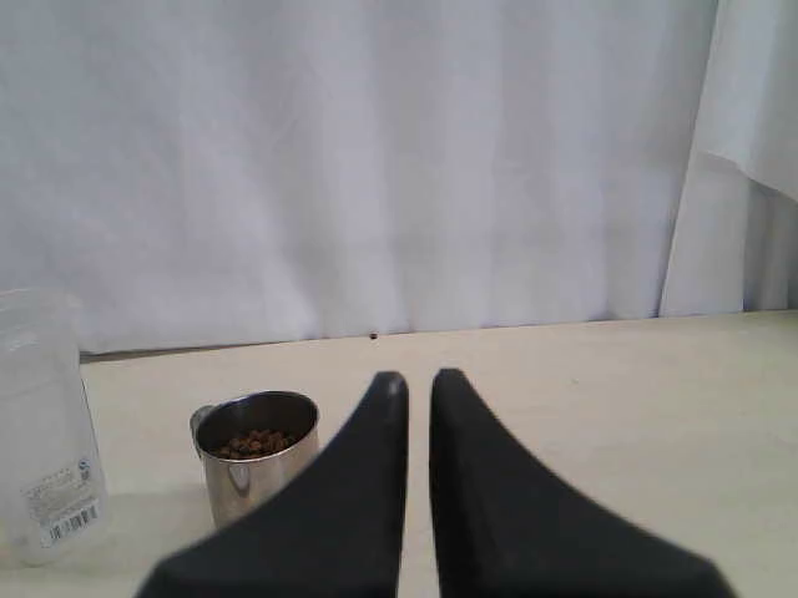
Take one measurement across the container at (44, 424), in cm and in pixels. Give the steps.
True size ~ 17.8 cm
Opposite edges: (53, 294), (53, 560)
Size in the image = 560 - 294 = 266 px
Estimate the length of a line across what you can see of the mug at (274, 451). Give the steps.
True size ~ 7.4 cm
Opposite edges: (204, 469), (318, 440)
Size in the image = sqrt((318 - 204)**2 + (469 - 440)**2) = 118 px
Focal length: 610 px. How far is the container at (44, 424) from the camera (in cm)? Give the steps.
Depth = focal length * true size / size in the image = 610 * 17.8 / 266 = 40.8 cm
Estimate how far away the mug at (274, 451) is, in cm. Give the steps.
Depth = focal length * true size / size in the image = 610 * 7.4 / 118 = 38.3 cm
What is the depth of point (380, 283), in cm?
71.0
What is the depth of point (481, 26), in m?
0.623
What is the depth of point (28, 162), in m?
0.632
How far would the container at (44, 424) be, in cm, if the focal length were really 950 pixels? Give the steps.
Depth = focal length * true size / size in the image = 950 * 17.8 / 266 = 63.6 cm
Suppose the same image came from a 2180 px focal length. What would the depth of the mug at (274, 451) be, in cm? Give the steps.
Depth = focal length * true size / size in the image = 2180 * 7.4 / 118 = 136.7 cm
